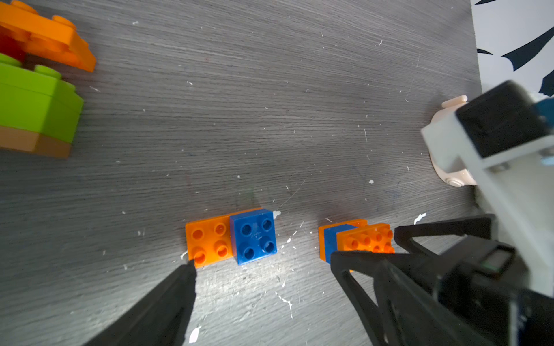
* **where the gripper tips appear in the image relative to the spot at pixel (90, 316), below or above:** above
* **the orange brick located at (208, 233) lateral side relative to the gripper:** left
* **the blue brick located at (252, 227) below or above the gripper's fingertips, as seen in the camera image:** above
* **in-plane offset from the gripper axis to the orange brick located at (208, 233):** left 5.5 cm and down 2.2 cm
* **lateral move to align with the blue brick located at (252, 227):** left 2.0 cm
